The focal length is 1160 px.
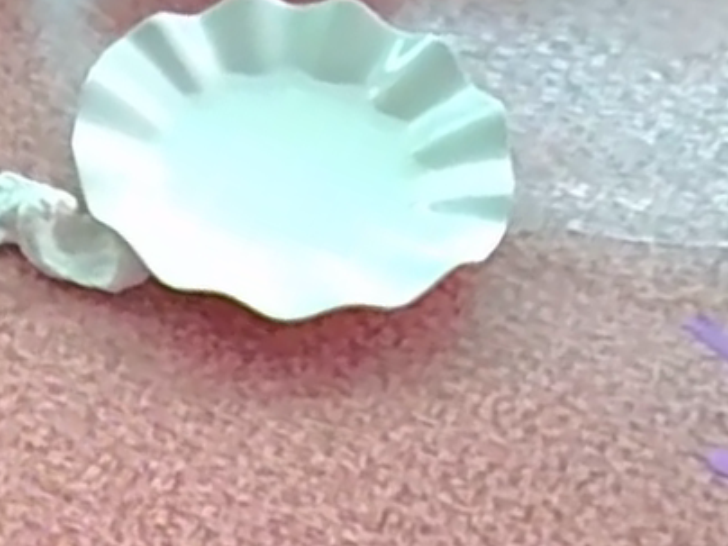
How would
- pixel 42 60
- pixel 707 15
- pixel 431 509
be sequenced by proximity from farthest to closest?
pixel 707 15 → pixel 42 60 → pixel 431 509

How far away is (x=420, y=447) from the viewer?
1.489ft

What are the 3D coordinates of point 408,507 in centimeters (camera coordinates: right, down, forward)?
(1.6, 8.7, 43.7)

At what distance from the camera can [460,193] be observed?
1.693ft

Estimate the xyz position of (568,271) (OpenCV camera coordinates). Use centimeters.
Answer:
(8.6, 0.0, 52.1)

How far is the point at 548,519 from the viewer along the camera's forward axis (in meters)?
0.44

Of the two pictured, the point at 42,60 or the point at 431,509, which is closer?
the point at 431,509

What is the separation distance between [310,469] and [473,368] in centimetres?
8.4

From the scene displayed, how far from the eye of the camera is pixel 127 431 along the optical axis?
435 mm

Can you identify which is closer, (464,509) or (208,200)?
(464,509)

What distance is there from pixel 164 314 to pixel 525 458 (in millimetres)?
152

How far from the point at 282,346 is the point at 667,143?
222 mm

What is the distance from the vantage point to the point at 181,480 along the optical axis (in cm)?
42.6

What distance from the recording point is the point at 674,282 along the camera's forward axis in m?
0.53

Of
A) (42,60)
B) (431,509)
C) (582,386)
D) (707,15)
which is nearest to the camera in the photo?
(431,509)

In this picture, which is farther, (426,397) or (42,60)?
(42,60)

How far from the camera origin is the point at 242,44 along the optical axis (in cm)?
55.3

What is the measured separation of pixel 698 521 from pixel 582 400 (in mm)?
62

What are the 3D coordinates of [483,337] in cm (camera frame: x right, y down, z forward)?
(4.8, 2.7, 49.1)

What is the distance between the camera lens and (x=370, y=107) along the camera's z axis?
550 mm

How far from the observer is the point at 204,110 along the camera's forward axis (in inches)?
20.92

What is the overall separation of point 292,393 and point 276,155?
11.9cm

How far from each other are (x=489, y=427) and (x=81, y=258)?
0.580ft
